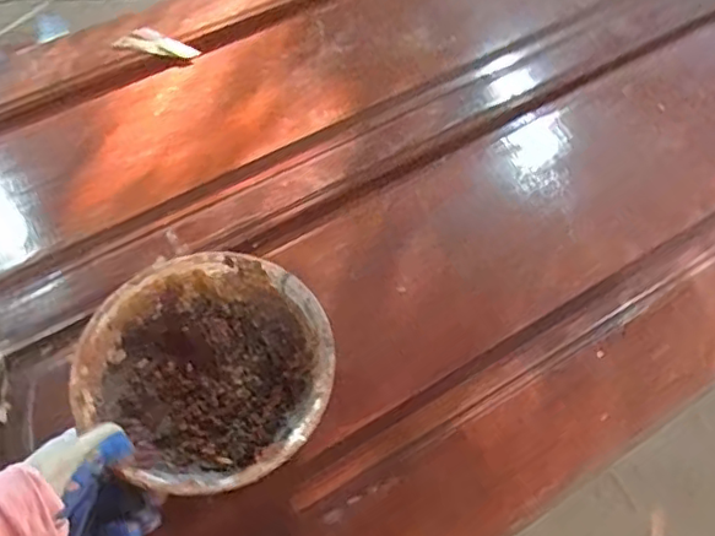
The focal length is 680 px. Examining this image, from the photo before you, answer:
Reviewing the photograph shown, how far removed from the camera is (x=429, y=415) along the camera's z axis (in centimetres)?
61.0

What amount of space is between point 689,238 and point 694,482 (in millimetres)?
784

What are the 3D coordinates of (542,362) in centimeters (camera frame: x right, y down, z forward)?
(17.2, 8.8, 63.6)

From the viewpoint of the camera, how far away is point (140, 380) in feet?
1.986

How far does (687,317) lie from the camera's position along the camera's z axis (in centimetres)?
65.7

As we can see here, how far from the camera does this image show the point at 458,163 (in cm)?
78.9

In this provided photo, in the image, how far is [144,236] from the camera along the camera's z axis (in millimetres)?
737

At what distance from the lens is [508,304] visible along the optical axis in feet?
2.220

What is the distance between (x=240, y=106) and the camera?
85.3 centimetres

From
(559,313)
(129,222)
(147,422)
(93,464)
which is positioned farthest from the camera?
(129,222)

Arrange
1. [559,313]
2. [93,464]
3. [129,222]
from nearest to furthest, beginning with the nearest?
1. [93,464]
2. [559,313]
3. [129,222]

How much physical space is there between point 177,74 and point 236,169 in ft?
0.618

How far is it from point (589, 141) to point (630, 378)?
12.00 inches

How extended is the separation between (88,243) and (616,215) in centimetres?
57.3

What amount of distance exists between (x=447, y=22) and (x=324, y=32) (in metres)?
0.168

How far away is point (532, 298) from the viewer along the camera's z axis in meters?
0.679

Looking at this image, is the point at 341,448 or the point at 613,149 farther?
the point at 613,149

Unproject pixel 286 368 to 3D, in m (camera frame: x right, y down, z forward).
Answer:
(-0.063, 0.090, 0.608)

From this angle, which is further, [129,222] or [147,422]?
[129,222]

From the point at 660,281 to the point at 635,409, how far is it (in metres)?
0.150

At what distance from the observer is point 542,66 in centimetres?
87.8

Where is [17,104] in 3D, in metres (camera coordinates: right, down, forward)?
(-0.435, -0.209, 0.868)

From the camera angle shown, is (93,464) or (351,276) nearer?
(93,464)
